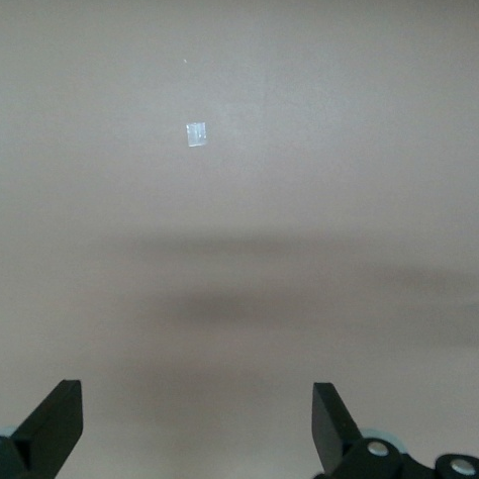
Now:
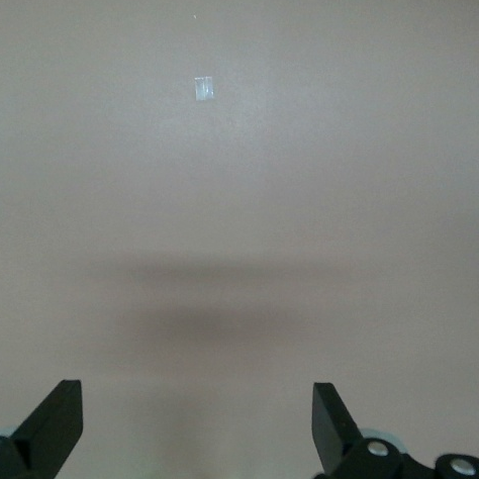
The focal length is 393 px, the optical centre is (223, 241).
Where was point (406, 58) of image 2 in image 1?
[410, 98]
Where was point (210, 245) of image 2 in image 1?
[207, 291]
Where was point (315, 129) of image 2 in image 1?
[314, 174]
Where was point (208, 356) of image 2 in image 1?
[207, 401]
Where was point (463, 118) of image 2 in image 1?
[472, 160]
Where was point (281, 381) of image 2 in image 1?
[282, 426]
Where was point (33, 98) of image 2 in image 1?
[23, 147]
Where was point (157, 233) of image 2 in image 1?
[152, 281]
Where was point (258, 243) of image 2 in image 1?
[256, 289]
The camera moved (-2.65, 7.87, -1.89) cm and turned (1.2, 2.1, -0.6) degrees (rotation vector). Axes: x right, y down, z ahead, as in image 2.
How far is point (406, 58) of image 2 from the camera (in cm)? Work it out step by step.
Match in image 1: (410, 98)
Lens distortion: small
Without the rotation = (410, 98) rotated by (-1.2, -2.1, 0.6) degrees = (393, 111)
Disparity in y = 111 - 58 = 53 px
Pixels from centre = 111 - 241 = -130 px
Depth = (focal length * move down - pixels from centre * move ahead) / disparity = (393 * 7.87 - (-130) * (-1.89)) / 53 = (3092.91 - 245.7) / 53 = 2847.21 / 53 = 53.7 cm
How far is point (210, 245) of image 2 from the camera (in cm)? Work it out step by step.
Match in image 1: (207, 291)
Lens distortion: small
Without the rotation = (207, 291) rotated by (-1.2, -2.1, 0.6) degrees = (192, 299)
Disparity in y = 299 - 245 = 54 px
Pixels from centre = 299 - 241 = 58 px
Depth = (focal length * move down - pixels from centre * move ahead) / disparity = (393 * 7.87 - 58 * (-1.89)) / 54 = (3092.91 - (-109.62)) / 54 = 3202.53 / 54 = 59.3 cm
